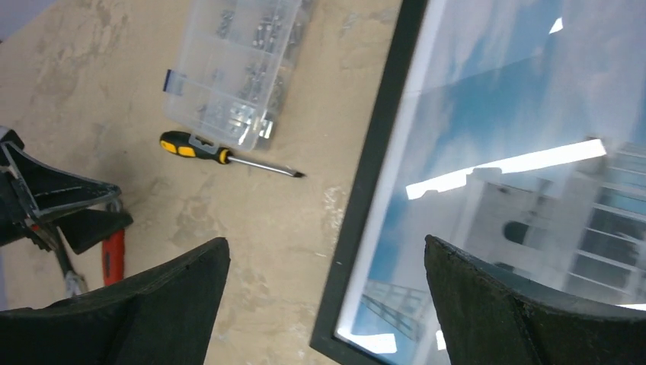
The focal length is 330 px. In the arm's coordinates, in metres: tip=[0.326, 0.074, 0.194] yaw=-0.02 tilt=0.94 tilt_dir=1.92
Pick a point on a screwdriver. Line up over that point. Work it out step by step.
Screwdriver: pixel (174, 140)
Where the gripper would land: (406, 223)
Offset right in the image ≈ -0.274 m
Offset up in the image ≈ 0.093 m
Image right, in the arm's axes = (cos(yaw), sin(yaw)) = (cos(-0.02), sin(-0.02)) = (1.000, -0.020)
Image up, in the arm's axes = (-sin(yaw), cos(yaw)) = (0.020, 1.000)
Move = offset right × image right + offset up × image up = -0.274 × (1.000, -0.020) + 0.093 × (0.020, 1.000) = (-0.272, 0.098) m
Target = tip + move = (0.326, 0.074) + (-0.272, 0.098) = (0.054, 0.172) m
Distance to move = √((-0.272)² + 0.098²) = 0.289 m
Already lined up (within 0.02 m)? 0.289 ≥ 0.02, so no
